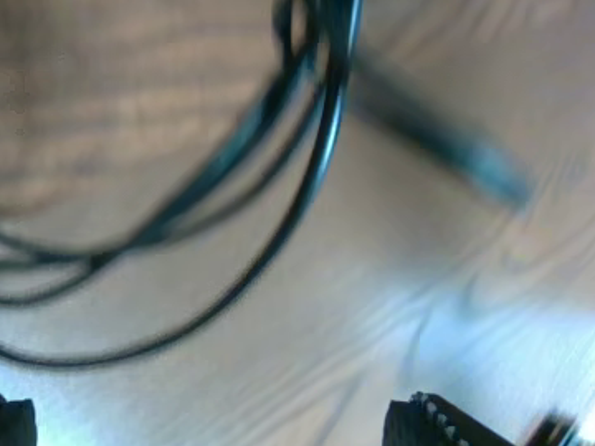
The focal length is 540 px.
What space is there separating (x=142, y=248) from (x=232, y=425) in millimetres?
113

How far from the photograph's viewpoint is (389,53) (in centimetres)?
38.7

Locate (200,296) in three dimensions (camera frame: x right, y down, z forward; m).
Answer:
(-0.051, 0.038, 0.272)

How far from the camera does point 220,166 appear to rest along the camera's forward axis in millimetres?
281

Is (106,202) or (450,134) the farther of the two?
(450,134)

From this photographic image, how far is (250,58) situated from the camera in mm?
295

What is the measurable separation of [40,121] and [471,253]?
1.209ft

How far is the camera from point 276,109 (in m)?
0.31

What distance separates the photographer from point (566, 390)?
24.66 inches

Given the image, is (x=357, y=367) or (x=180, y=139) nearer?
(x=180, y=139)

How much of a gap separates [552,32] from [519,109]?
0.11 meters

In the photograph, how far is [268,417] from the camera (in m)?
0.31

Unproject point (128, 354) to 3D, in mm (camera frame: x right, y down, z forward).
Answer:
(-80, 62, 242)

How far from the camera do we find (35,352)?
0.21 meters

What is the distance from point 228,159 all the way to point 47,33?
0.357 ft

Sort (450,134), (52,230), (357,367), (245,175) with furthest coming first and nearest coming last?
1. (450,134)
2. (357,367)
3. (245,175)
4. (52,230)

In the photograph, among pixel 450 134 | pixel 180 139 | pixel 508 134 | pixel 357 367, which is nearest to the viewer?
pixel 180 139

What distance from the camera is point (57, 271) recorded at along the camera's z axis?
0.22 meters

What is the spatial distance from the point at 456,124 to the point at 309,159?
0.577 feet

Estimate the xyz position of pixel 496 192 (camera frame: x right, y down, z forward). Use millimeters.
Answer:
(171, -26, 504)

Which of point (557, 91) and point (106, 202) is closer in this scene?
point (106, 202)

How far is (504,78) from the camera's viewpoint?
0.51 metres

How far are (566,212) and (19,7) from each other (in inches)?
22.63
